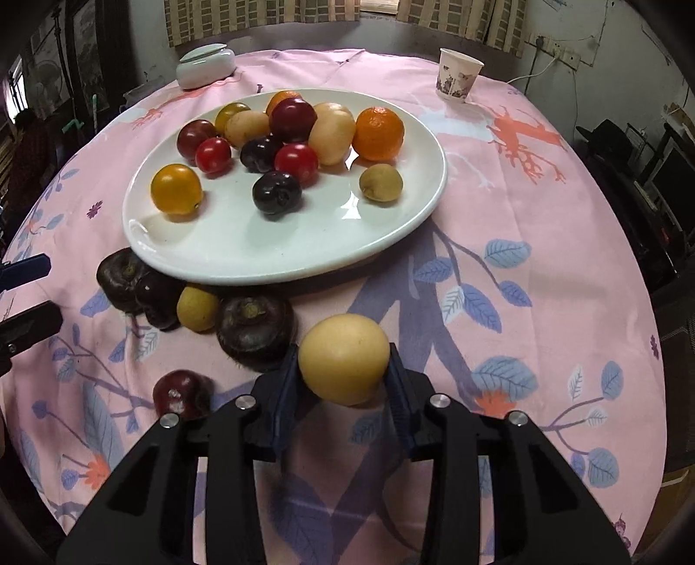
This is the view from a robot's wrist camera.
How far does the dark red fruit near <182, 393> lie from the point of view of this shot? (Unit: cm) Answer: 10 cm
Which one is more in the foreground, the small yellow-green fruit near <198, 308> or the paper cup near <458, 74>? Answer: The small yellow-green fruit
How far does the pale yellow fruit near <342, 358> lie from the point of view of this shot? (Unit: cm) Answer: 10 cm
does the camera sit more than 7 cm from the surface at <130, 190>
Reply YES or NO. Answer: YES
